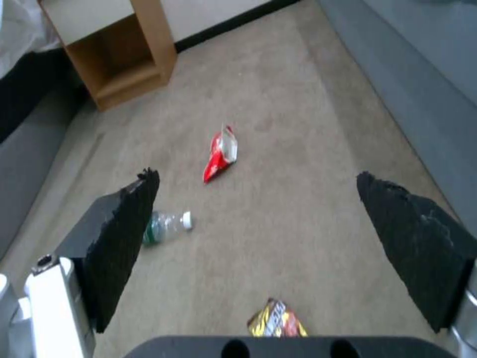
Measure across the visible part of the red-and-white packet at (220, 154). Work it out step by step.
Actual size: about 7.9 cm
Endpoints: (210, 152), (236, 159)
Apparent size = sqrt((236 - 210)^2 + (159 - 152)^2) = 27 px
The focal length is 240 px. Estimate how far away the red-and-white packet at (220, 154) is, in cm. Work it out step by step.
Distance from the camera = focal length * actual size / apparent size = 240 * 7.9 / 27 = 70.2 cm
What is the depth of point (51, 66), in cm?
113.1
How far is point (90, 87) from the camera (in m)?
1.222
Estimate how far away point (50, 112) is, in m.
1.159
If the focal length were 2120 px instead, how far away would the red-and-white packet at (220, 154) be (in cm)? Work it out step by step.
Distance from the camera = focal length * actual size / apparent size = 2120 * 7.9 / 27 = 620.3 cm
